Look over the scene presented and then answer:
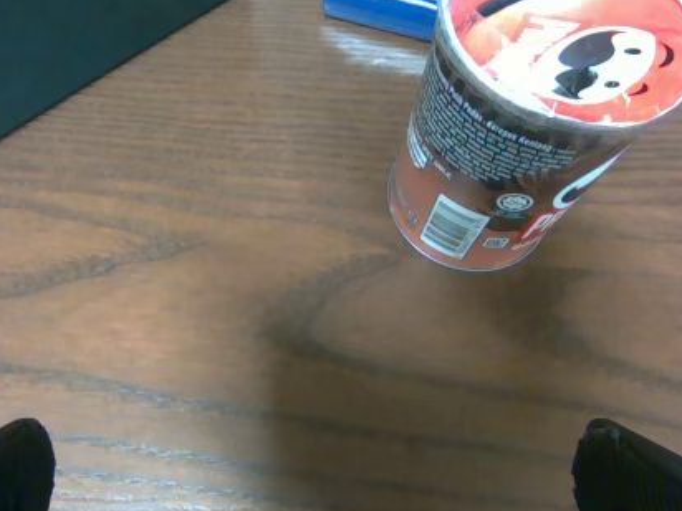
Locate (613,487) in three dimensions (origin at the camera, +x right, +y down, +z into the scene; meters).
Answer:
(0.044, 0.037, 0.087)

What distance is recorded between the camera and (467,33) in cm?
14.1

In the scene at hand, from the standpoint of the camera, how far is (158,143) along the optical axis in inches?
9.30

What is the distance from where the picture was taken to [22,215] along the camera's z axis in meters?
0.218

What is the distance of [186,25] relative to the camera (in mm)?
263

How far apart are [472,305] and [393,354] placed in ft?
0.126

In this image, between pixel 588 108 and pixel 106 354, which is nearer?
pixel 588 108

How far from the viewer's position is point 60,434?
0.611 ft

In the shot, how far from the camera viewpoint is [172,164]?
23.3 cm

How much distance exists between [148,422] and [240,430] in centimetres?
3.4

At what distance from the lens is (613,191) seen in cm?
24.1

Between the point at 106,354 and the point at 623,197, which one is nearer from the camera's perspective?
the point at 106,354

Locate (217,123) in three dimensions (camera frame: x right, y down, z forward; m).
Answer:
(-0.056, -0.060, 0.242)

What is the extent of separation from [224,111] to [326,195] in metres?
0.064

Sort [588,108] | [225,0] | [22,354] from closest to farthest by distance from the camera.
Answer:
[588,108]
[22,354]
[225,0]

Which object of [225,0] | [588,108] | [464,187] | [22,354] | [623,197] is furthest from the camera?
[225,0]

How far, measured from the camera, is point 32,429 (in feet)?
0.278

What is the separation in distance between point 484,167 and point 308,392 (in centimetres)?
10.1

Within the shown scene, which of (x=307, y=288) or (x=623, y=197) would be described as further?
(x=623, y=197)

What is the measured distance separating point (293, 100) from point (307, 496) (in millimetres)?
169

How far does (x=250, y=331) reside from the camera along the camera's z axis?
0.206 metres

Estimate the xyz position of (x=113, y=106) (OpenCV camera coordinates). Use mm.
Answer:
(-105, -69, 242)

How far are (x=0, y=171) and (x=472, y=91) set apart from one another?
0.202 m
